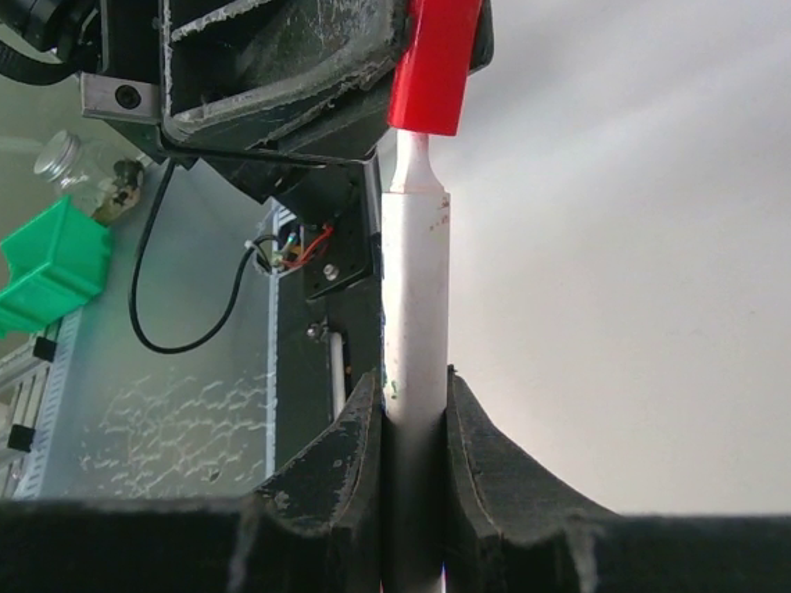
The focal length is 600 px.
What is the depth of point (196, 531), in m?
0.034
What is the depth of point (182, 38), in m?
0.140
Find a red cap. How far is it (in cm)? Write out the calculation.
Pixel: (448, 42)
Edges: (406, 50), (469, 61)
Apparent size = √((469 − 406)² + (61 − 50)²) = 64 px
Physical size ≈ 1.1 cm
Distance from the camera = focal length × physical size / apparent size = 600 × 1.1 / 64 = 10.3 cm
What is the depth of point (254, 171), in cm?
46.2
